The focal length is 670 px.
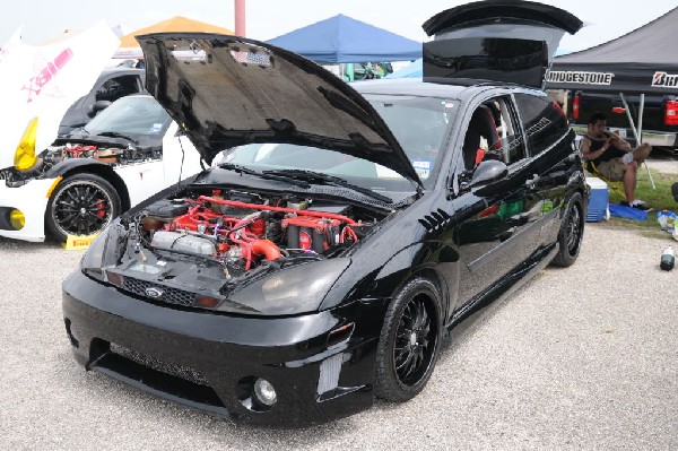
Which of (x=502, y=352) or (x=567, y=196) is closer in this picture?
(x=502, y=352)

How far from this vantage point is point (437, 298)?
3.46m

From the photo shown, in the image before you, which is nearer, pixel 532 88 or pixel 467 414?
pixel 467 414

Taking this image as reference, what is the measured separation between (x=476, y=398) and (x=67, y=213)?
174 inches

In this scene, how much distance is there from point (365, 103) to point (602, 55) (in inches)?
234

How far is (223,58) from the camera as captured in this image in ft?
11.4

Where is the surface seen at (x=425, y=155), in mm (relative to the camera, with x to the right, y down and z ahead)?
(495, -401, 3816)

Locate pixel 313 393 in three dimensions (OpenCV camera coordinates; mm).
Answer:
(-107, 708, 2801)

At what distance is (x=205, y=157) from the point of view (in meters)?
4.43

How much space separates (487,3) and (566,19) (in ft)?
2.69

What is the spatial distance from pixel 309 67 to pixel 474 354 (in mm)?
1972

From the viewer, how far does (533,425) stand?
3.16m

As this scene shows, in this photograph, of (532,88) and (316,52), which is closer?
(532,88)

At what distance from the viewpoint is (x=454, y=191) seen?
369 centimetres

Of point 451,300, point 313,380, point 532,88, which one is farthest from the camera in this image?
point 532,88

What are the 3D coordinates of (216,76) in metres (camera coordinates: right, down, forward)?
(-0.68, -0.82, 3.68)

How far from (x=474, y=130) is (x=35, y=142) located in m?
4.06

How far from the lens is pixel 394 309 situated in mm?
3082

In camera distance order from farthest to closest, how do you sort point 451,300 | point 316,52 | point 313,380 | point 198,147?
point 316,52
point 198,147
point 451,300
point 313,380

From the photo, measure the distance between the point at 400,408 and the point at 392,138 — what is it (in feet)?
4.40

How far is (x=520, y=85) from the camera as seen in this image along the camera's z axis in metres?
5.34

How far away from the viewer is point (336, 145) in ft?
12.2

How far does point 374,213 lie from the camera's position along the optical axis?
11.2 feet
